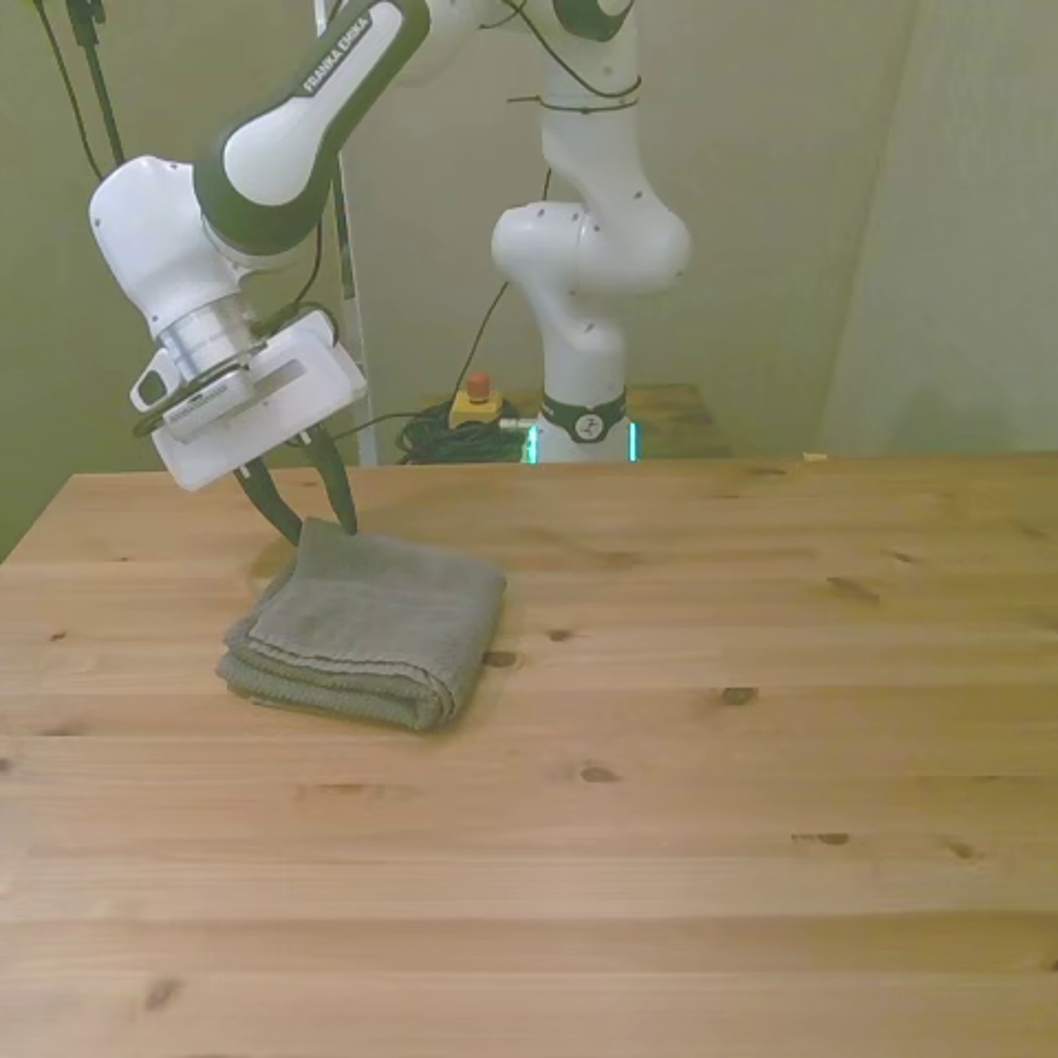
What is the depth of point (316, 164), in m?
0.65
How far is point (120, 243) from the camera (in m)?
0.69
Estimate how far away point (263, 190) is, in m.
0.63
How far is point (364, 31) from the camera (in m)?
0.67
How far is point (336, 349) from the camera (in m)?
0.72
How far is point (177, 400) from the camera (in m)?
0.75
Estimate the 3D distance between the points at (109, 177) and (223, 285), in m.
0.12
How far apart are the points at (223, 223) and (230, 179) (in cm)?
3.2
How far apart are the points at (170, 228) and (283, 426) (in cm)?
17.9
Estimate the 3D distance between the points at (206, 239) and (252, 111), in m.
0.12
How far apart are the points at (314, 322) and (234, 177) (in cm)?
13.0
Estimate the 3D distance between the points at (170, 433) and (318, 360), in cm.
16.1
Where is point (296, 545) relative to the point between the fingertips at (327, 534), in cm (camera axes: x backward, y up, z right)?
-0.2, -1.0, -2.8
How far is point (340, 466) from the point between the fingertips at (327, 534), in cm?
6.6
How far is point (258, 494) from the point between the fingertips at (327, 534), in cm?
7.0
